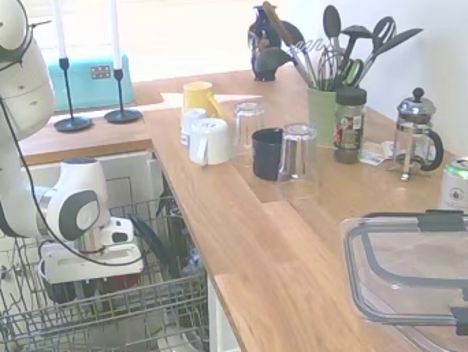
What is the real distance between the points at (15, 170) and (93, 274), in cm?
27.8
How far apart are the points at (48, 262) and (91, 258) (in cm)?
8.4
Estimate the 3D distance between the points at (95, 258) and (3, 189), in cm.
24.6
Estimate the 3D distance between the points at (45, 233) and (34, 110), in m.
0.243
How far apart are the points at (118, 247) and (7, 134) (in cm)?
34.3
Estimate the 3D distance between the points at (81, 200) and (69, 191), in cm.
2.9
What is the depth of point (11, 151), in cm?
93.7
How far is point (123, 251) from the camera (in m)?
1.090
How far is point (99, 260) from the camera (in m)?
1.087
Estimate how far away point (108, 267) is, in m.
1.093
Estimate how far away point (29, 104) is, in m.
0.817
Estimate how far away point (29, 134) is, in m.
0.859
